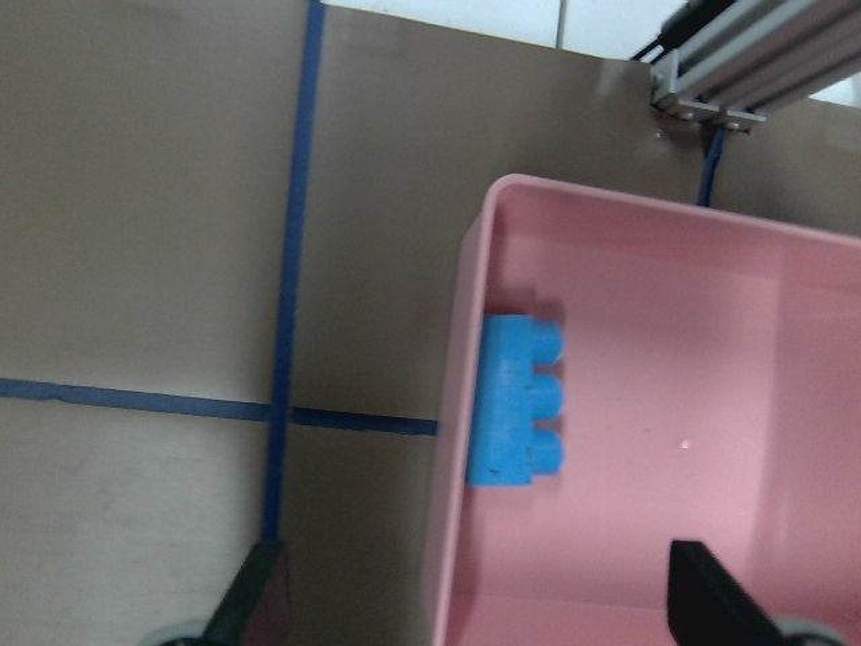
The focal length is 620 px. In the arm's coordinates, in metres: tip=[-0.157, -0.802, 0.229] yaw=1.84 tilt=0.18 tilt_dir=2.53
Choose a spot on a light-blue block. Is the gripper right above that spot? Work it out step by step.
Light-blue block: pixel (513, 451)
Going straight down, the gripper lands at: (408, 422)
Gap right in the picture: about 0.056 m
Gap up in the picture: about -0.012 m
Picture right, in the arm's axes = (cos(yaw), sin(yaw)) = (cos(1.84), sin(1.84)) = (-0.266, 0.964)
Picture up, in the arm's axes = (-sin(yaw), cos(yaw)) = (-0.964, -0.266)
Move = gap right * picture right + gap up * picture up = 0.056 * (-0.266, 0.964) + (-0.012) * (-0.964, -0.266) = (-0.003, 0.057) m
Target = tip + move = (-0.157, -0.802) + (-0.003, 0.057) = (-0.160, -0.745) m
Length of the move = sqrt((-0.003)^2 + 0.057^2) = 0.057 m
Lined up (within 0.02 m)? 0.057 >= 0.02, so no
